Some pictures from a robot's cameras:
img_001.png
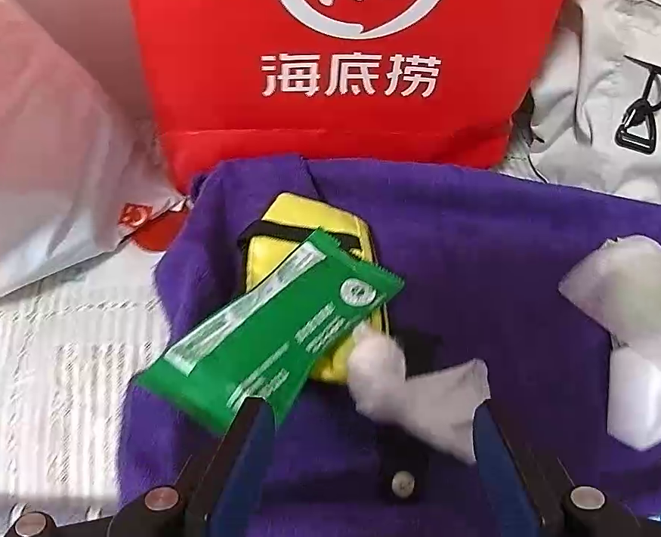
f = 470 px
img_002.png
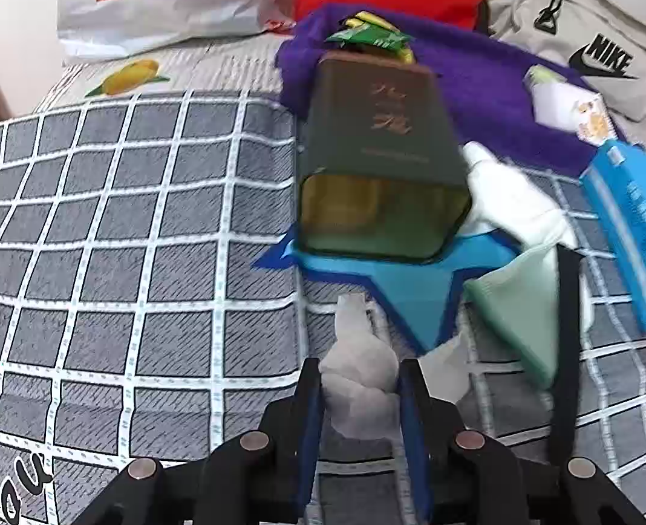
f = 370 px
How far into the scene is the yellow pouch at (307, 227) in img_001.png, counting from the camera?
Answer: 24.4 cm
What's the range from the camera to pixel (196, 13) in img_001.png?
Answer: 19.7 cm
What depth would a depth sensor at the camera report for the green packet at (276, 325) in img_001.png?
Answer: 19.3 cm
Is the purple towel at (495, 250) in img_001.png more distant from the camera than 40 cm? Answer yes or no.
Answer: No
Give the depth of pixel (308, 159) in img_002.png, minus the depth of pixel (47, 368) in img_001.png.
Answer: -6.3 cm
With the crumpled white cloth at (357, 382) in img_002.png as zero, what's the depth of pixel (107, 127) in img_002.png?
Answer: 12.1 cm
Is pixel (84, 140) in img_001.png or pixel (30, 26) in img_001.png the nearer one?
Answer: Pixel (30, 26) in img_001.png
